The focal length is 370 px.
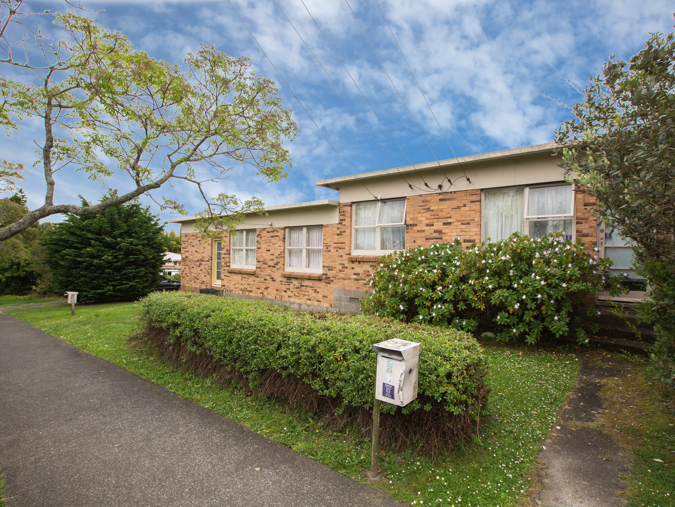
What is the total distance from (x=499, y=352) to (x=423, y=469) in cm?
405

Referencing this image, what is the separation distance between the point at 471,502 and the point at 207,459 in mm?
2341

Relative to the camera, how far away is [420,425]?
11.3ft

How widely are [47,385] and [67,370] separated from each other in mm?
820

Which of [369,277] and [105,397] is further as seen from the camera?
[369,277]

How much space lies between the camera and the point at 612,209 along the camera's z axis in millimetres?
3185

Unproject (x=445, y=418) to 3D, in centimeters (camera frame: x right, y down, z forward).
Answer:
(97, 147, 332)

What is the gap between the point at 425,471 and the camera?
3138 mm

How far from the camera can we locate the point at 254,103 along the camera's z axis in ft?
32.8

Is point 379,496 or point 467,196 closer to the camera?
point 379,496

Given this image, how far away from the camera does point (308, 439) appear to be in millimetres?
3808

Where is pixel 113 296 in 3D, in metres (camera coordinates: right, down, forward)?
(-10.65, 2.03, 18.42)

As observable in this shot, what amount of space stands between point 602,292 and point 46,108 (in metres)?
13.4

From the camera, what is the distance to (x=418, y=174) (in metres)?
9.42

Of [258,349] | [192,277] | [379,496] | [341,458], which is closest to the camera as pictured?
[379,496]

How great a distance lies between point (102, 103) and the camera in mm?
9407

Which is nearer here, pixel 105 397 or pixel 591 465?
pixel 591 465

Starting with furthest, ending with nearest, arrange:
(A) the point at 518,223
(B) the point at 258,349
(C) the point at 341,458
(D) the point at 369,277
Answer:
(D) the point at 369,277, (A) the point at 518,223, (B) the point at 258,349, (C) the point at 341,458

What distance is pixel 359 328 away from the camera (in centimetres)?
407

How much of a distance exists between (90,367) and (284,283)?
683 cm

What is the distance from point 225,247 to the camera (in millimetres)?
15919

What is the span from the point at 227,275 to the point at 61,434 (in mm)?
11649

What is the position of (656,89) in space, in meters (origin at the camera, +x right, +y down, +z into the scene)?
(2.93, -1.50, 3.31)
